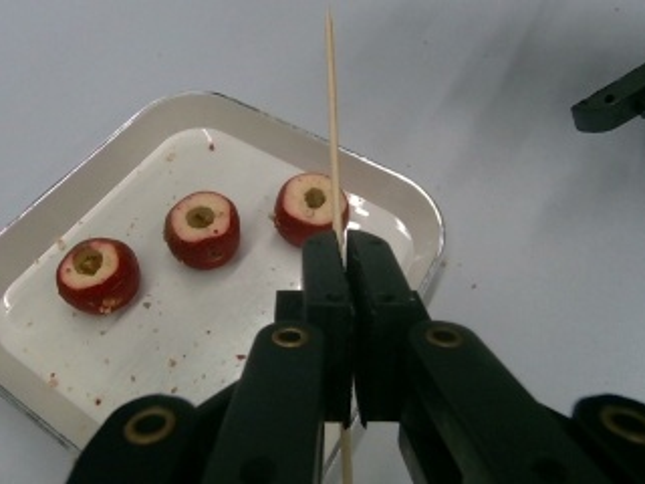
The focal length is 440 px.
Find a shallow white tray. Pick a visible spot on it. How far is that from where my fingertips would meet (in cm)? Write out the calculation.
Where the fingertips would meet: pixel (336, 267), depth: about 11.2 cm
Shallow white tray: pixel (69, 361), depth: about 15.8 cm
Forward = object depth - fingertip depth = 15.8 - 11.2 = 4.6 cm
Right of the fingertips: about -9.3 cm
Down from the fingertips: about 3.7 cm
Total distance = sqrt(forward^2 + right^2 + down^2) = sqrt(4.6^2 + (-9.3)^2 + 3.7^2) = 11.0 cm
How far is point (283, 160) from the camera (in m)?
0.21
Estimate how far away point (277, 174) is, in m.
0.21
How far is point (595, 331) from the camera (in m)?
0.17
